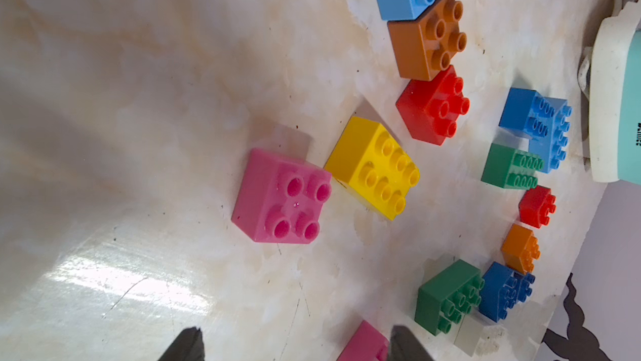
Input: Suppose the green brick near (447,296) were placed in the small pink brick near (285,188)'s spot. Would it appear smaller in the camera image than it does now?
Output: no
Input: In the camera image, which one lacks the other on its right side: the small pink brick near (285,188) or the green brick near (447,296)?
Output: the green brick
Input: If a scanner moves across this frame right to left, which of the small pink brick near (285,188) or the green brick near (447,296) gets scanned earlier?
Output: the green brick
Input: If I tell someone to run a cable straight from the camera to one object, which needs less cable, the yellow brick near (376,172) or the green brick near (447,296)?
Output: the yellow brick
